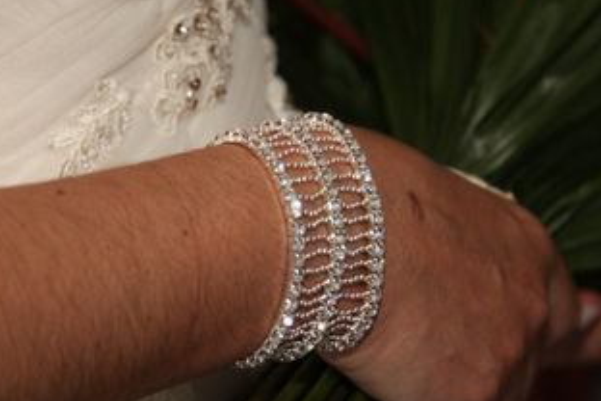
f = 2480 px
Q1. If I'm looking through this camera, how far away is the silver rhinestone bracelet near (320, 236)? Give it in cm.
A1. Roughly 63.5 cm.

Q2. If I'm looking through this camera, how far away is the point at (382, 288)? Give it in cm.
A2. Roughly 65.0 cm.

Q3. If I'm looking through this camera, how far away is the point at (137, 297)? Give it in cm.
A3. Roughly 60.0 cm.

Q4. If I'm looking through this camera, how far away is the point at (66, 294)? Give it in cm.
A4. Roughly 58.5 cm.

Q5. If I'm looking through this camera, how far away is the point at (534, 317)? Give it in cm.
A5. Roughly 70.6 cm.

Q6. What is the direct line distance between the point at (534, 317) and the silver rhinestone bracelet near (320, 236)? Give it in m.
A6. 0.097 m or so.

